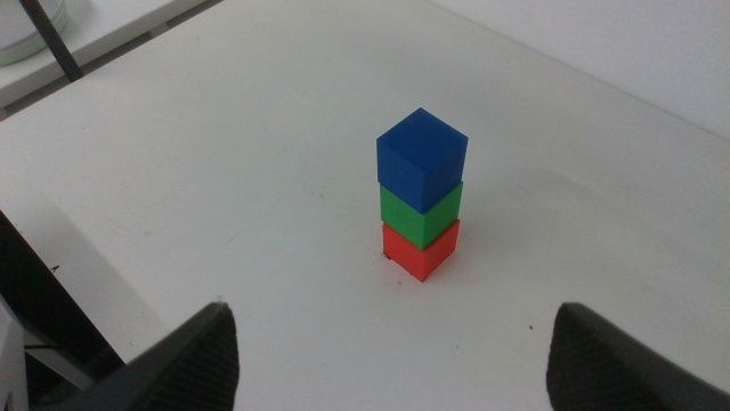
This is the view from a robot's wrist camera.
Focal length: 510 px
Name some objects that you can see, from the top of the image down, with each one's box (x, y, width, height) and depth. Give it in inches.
blue cube: [376, 108, 92, 105], 14.7 in
green cube: [380, 183, 83, 67], 16.7 in
red cube: [382, 219, 78, 63], 18.2 in

